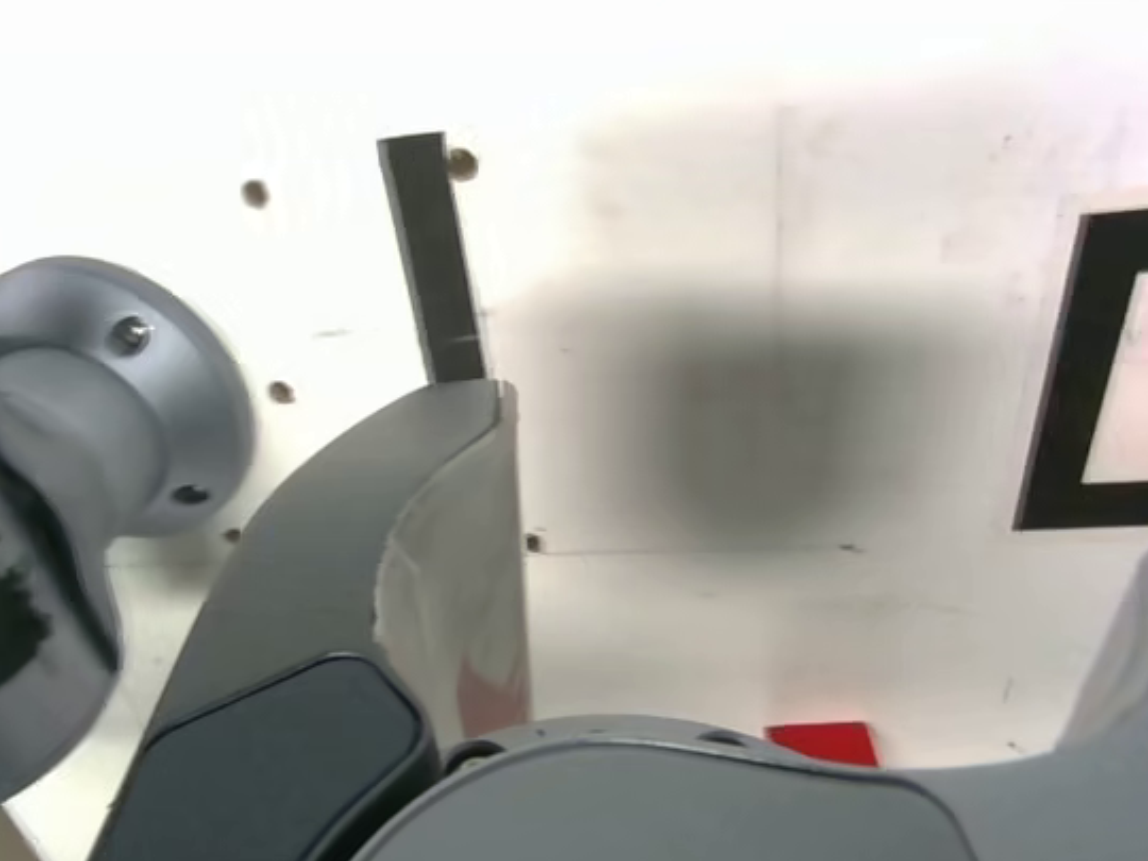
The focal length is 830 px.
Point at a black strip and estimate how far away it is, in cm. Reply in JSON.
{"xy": [411, 158], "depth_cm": 23.7}
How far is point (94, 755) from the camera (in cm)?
41.1
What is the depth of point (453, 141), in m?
0.234
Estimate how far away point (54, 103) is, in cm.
24.2
